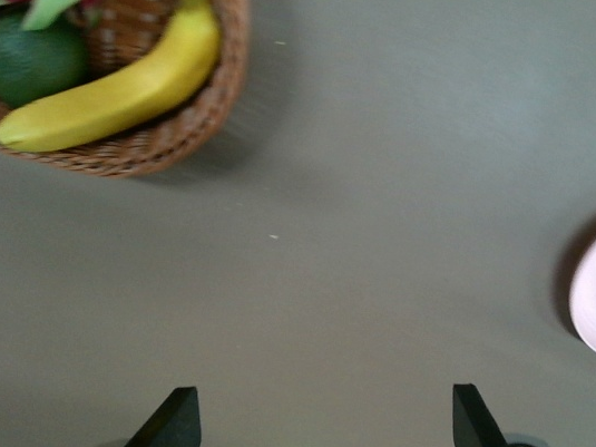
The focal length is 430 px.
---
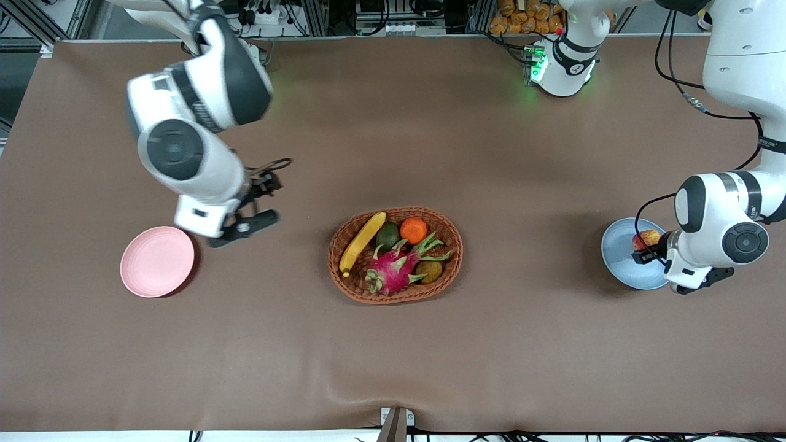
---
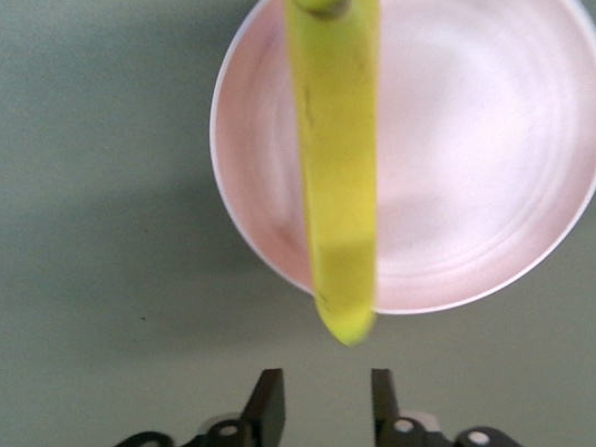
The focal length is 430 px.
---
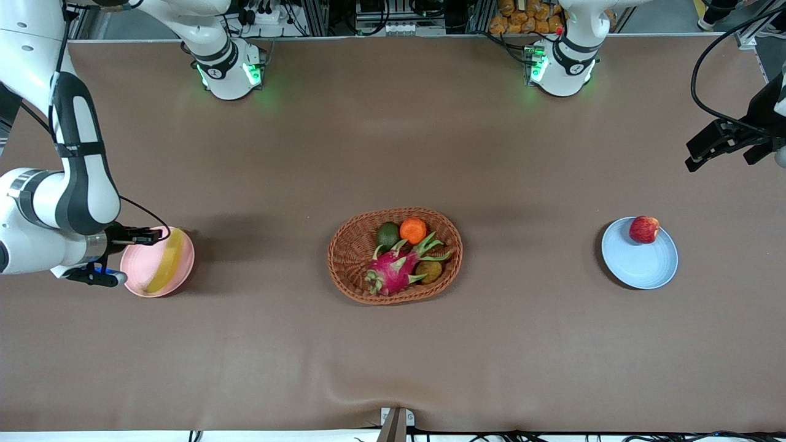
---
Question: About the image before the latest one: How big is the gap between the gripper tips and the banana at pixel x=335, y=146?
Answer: About 9.3 centimetres.

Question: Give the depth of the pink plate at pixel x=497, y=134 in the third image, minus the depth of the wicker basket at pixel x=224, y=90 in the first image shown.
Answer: -9.8 centimetres.

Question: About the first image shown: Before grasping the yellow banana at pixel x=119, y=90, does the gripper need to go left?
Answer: Yes.

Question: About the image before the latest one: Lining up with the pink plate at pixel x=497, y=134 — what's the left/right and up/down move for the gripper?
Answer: 8.7 centimetres to the right and 10.5 centimetres up.

